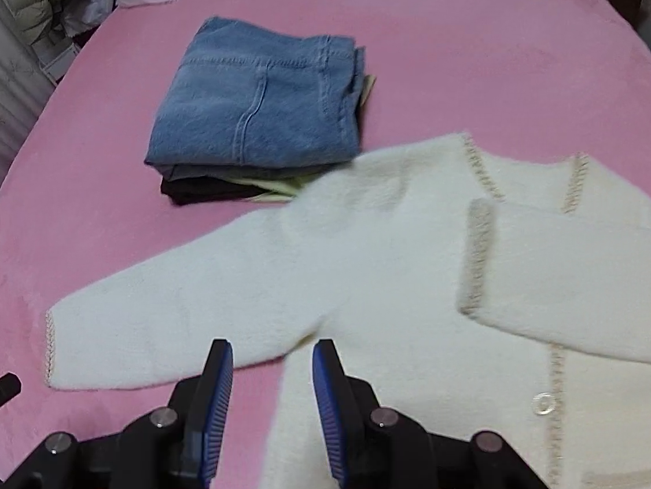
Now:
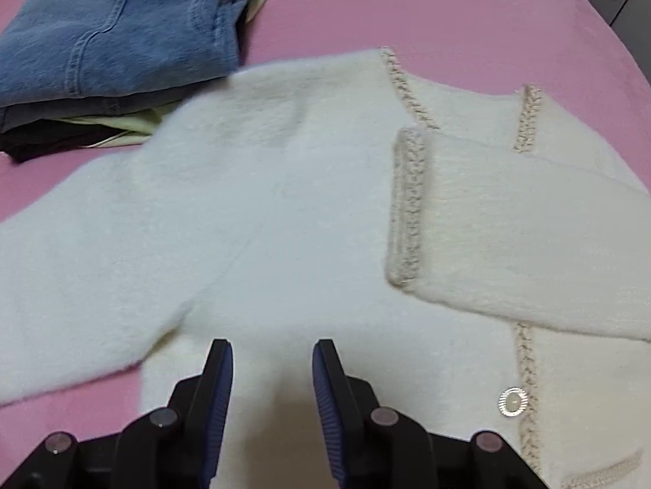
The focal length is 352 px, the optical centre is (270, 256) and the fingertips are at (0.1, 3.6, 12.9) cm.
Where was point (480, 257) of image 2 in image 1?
[526, 294]
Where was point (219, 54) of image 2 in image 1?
[346, 144]
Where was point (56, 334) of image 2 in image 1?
[222, 333]
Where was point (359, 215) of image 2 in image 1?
[440, 262]
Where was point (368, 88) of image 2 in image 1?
[451, 167]
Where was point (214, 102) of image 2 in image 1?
[343, 178]
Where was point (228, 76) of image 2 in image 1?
[353, 159]
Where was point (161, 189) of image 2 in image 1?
[304, 237]
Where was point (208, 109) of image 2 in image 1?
[339, 182]
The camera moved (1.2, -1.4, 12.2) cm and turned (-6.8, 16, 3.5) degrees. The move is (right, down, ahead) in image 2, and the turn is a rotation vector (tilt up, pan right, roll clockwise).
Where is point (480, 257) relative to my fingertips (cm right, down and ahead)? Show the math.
In image 1: (526, 294)
Lens distortion: too large to triangulate
Depth ≈ 24.2 cm
Right of the camera ≈ 16.6 cm
Down from the camera ≈ 0.1 cm
Offset = (right, down, depth) - fingertips = (16.6, 0.1, 24.2) - (0.1, 3.6, 12.9) = (16.5, -3.5, 11.3) cm
Would closing now pinch that exact spot? no
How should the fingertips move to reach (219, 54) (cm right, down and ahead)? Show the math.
In image 1: (346, 144)
Lens distortion: too large to triangulate
Depth ≈ 25.3 cm
Right of the camera ≈ -4.2 cm
Down from the camera ≈ -16.6 cm
Offset = (right, down, depth) - fingertips = (-4.2, -16.6, 25.3) - (0.1, 3.6, 12.9) = (-4.3, -20.2, 12.4) cm
Would closing now pinch that exact spot? no
